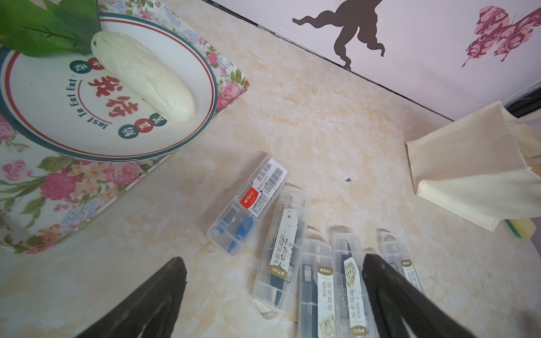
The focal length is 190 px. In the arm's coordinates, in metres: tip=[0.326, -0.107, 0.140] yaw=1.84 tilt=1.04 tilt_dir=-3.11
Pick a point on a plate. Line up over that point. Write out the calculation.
Plate: pixel (66, 103)
Going straight down, the gripper lands at: (226, 274)
Offset right in the picture: about -0.186 m
Offset up in the picture: about 0.143 m
Picture right, in the arm's axes = (cos(yaw), sin(yaw)) = (cos(1.84), sin(1.84)) = (-0.266, 0.964)
Picture up, in the arm's axes = (-sin(yaw), cos(yaw)) = (-0.964, -0.266)
Move = offset right * picture right + offset up * picture up = -0.186 * (-0.266, 0.964) + 0.143 * (-0.964, -0.266) = (-0.088, -0.217) m
New position = tip + move = (0.326, -0.107) + (-0.088, -0.217) = (0.238, -0.324) m
Length of the move = sqrt((-0.088)^2 + (-0.217)^2) = 0.234 m
Already lined up (within 0.02 m)? 0.234 >= 0.02, so no
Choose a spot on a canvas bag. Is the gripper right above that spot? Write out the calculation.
Canvas bag: pixel (476, 161)
Going straight down, the gripper lands at: (226, 274)
Offset right in the picture: about 0.358 m
Offset up in the picture: about 0.148 m
Picture right, in the arm's axes = (cos(yaw), sin(yaw)) = (cos(1.84), sin(1.84)) = (-0.266, 0.964)
Picture up, in the arm's axes = (-sin(yaw), cos(yaw)) = (-0.964, -0.266)
Move = offset right * picture right + offset up * picture up = 0.358 * (-0.266, 0.964) + 0.148 * (-0.964, -0.266) = (-0.238, 0.306) m
New position = tip + move = (0.326, -0.107) + (-0.238, 0.306) = (0.088, 0.199) m
Length of the move = sqrt((-0.238)^2 + 0.306^2) = 0.388 m
Lined up (within 0.02 m)? 0.388 >= 0.02, so no
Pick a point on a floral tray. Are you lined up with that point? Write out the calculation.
Floral tray: pixel (57, 189)
Going straight down, the gripper lands at: (226, 274)
Offset right in the picture: about -0.162 m
Offset up in the picture: about 0.062 m
Picture right, in the arm's axes = (cos(yaw), sin(yaw)) = (cos(1.84), sin(1.84)) = (-0.266, 0.964)
Picture up, in the arm's axes = (-sin(yaw), cos(yaw)) = (-0.964, -0.266)
Move = offset right * picture right + offset up * picture up = -0.162 * (-0.266, 0.964) + 0.062 * (-0.964, -0.266) = (-0.017, -0.173) m
New position = tip + move = (0.326, -0.107) + (-0.017, -0.173) = (0.309, -0.280) m
Length of the move = sqrt((-0.017)^2 + (-0.173)^2) = 0.174 m
Lined up (within 0.02 m)? 0.174 >= 0.02, so no
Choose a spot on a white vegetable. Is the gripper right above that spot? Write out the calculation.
White vegetable: pixel (119, 52)
Going straight down, the gripper lands at: (226, 274)
Offset right in the picture: about -0.143 m
Offset up in the picture: about 0.184 m
Picture right, in the arm's axes = (cos(yaw), sin(yaw)) = (cos(1.84), sin(1.84)) = (-0.266, 0.964)
Picture up, in the arm's axes = (-sin(yaw), cos(yaw)) = (-0.964, -0.266)
Move = offset right * picture right + offset up * picture up = -0.143 * (-0.266, 0.964) + 0.184 * (-0.964, -0.266) = (-0.139, -0.187) m
New position = tip + move = (0.326, -0.107) + (-0.139, -0.187) = (0.187, -0.294) m
Length of the move = sqrt((-0.139)^2 + (-0.187)^2) = 0.233 m
Lined up (within 0.02 m)? 0.233 >= 0.02, so no
